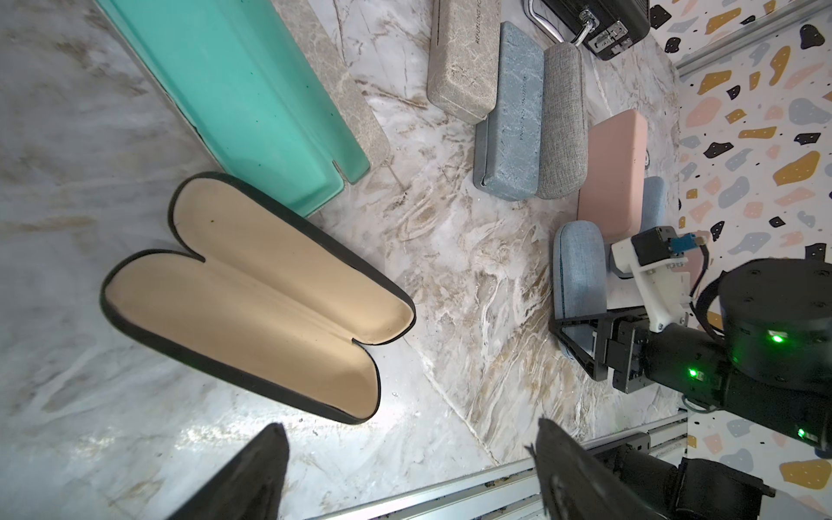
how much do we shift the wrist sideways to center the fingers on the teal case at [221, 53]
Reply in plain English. The left/right gap between the gripper fingers and the teal case measures 121 mm to the left.
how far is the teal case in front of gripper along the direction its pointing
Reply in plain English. Along the tool axis, the teal case sits beyond the tool tip by 164 mm.
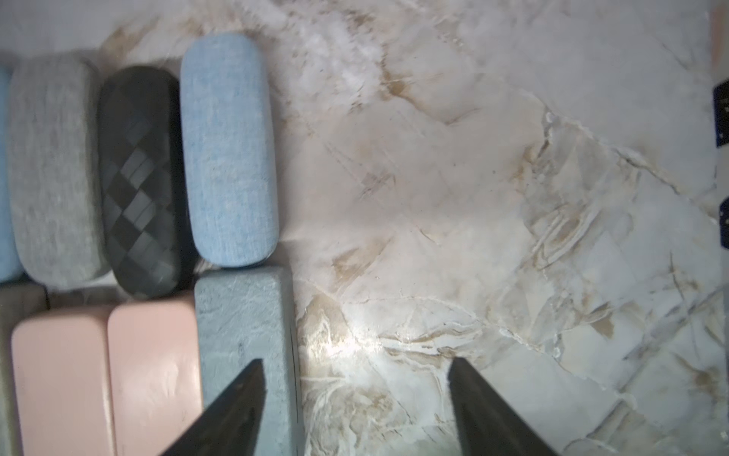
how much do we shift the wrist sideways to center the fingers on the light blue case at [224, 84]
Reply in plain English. The left/right gap between the gripper fingers and the light blue case at [224, 84] measures 96 mm to the left.
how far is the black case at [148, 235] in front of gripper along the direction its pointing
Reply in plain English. Along the tool axis, the black case at [148, 235] sits beyond the tool tip by 93 mm.
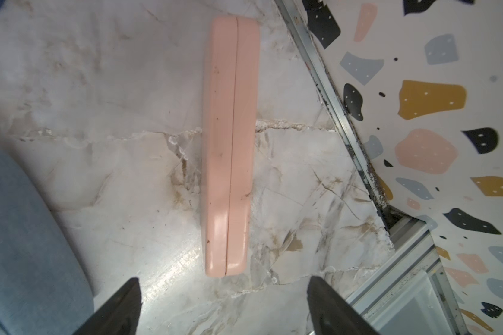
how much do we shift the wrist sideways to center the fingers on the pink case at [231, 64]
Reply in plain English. The left/right gap between the gripper fingers and the pink case measures 2 mm to the right.
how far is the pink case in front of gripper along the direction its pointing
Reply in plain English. Along the tool axis, the pink case sits beyond the tool tip by 71 mm.
